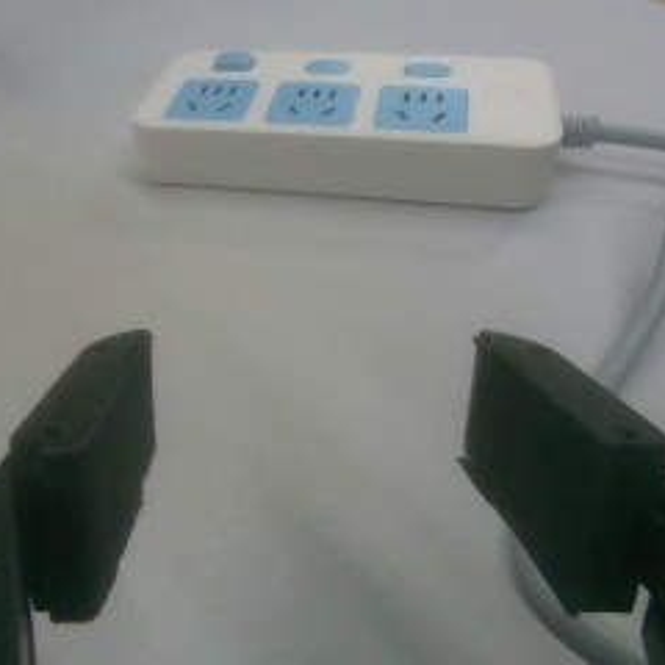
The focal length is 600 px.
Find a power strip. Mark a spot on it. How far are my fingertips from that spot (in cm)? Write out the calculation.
Where the fingertips would meet: pixel (307, 367), depth ≈ 11.2 cm
Power strip: pixel (408, 128), depth ≈ 22.3 cm
Forward = object depth - fingertip depth = 22.3 - 11.2 = 11.1 cm
Right of the fingertips ≈ 4.7 cm
Down from the fingertips ≈ -8.2 cm
Distance = √(forward² + right² + down²) = √(11.1² + 4.7² + (-8.2)²) = 14.6 cm
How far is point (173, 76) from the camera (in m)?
0.269
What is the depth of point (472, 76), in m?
0.247
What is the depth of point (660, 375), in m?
0.179
